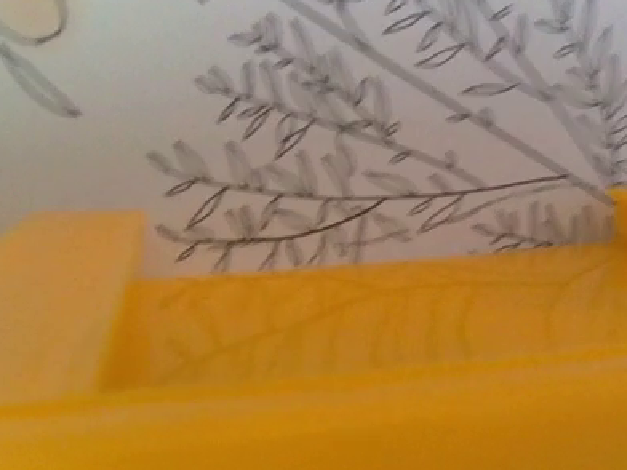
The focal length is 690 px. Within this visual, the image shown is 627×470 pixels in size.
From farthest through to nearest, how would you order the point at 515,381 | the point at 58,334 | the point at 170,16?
the point at 170,16
the point at 58,334
the point at 515,381

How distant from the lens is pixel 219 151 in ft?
0.346

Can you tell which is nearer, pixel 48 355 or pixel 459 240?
pixel 48 355

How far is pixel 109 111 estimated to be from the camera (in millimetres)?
102

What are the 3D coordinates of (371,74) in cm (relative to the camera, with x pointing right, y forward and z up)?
(0.9, 10.7, 2.5)

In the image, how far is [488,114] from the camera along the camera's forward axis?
0.112m

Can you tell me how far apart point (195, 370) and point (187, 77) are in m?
0.043

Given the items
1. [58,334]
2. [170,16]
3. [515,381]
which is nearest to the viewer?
[515,381]

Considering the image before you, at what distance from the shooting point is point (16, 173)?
10.1cm

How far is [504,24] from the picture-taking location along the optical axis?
0.110 meters

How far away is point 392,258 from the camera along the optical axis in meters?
0.113

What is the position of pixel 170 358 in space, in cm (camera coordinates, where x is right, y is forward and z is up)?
(-1.6, 8.6, -1.5)

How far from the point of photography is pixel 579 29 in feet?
0.369

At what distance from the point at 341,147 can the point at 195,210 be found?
0.024 meters

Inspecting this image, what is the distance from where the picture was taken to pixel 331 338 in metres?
0.090

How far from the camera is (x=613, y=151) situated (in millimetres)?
118

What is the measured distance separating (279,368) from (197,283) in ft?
0.095

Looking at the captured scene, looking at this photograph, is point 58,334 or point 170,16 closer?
point 58,334

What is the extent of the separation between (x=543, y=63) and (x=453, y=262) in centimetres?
3.7

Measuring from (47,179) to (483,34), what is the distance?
0.068m

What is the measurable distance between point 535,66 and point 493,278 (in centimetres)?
3.7

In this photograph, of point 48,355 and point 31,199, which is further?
point 31,199

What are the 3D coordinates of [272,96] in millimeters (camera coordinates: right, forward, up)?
(-5, 105, 20)
